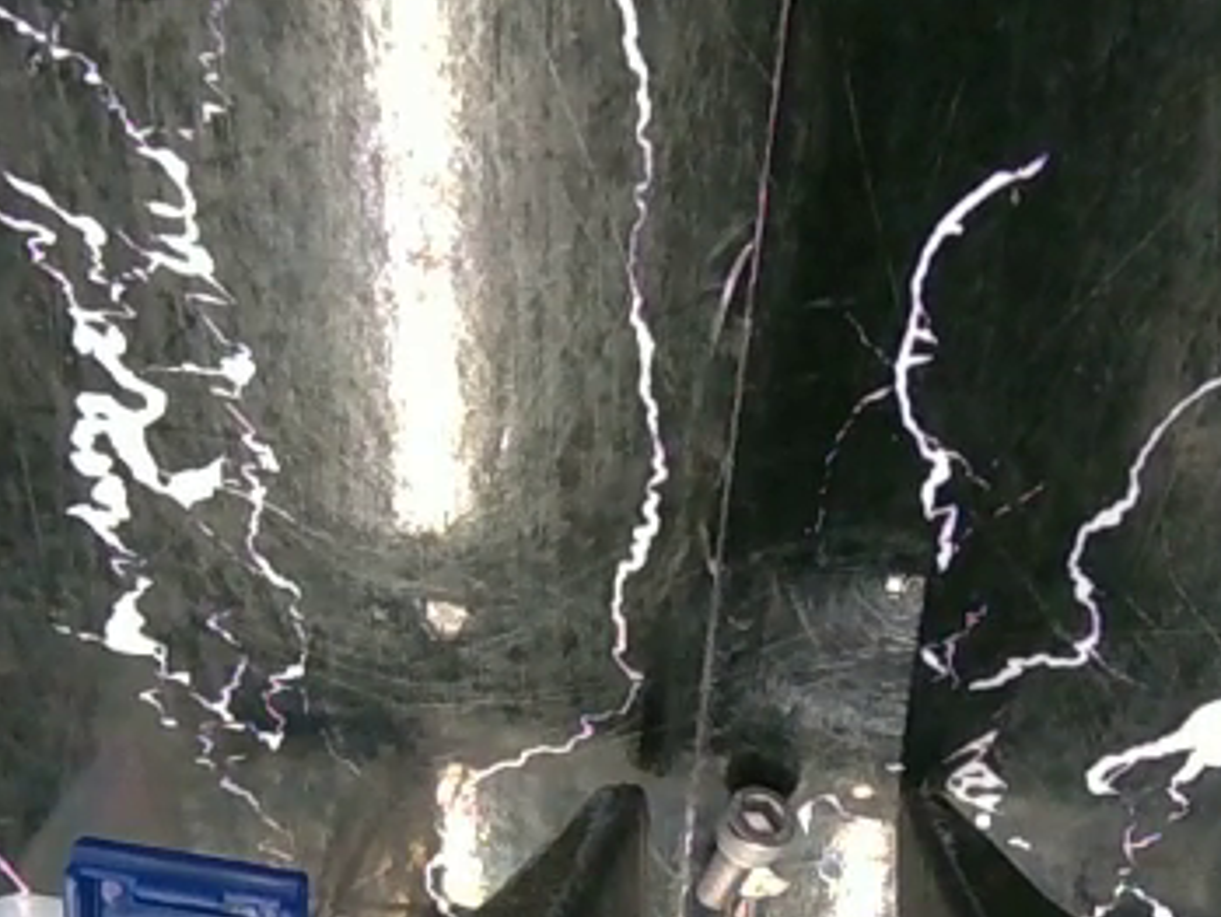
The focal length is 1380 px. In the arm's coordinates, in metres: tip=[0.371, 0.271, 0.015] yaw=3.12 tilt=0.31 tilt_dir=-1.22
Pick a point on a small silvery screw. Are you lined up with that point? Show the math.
Small silvery screw: pixel (757, 824)
Where the gripper would land: (773, 782)
Error right in the picture ≈ -0.002 m
Error up in the picture ≈ -0.006 m
Picture right, in the arm's axes = (cos(yaw), sin(yaw)) = (cos(3.12), sin(3.12)) = (-1.000, 0.022)
Picture up, in the arm's axes = (-sin(yaw), cos(yaw)) = (-0.022, -1.000)
Move = error right · picture right + error up · picture up = -0.002 · (-1.000, 0.022) + (-0.006) · (-0.022, -1.000) = (0.002, 0.006) m
Goal = tip + move = (0.371, 0.271) + (0.002, 0.006) = (0.373, 0.277) m
Length of the move = √(0.002² + 0.006²) = 0.006 m
Lined up (within 0.02 m)? 0.006 < 0.02, so yes
